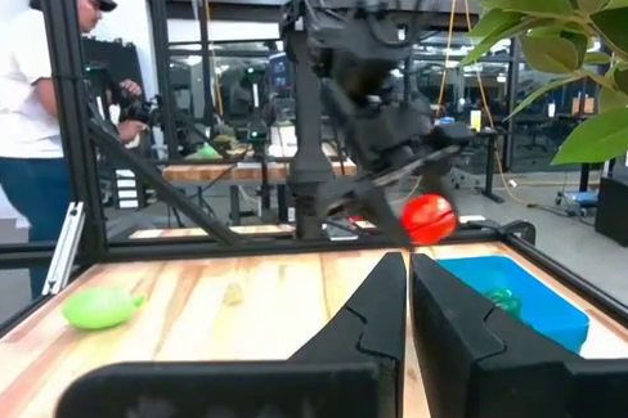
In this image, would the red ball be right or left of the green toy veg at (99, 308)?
right
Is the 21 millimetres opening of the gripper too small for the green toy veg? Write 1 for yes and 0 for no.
1
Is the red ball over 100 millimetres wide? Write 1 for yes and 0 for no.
0
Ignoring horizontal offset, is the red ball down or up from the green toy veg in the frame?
up
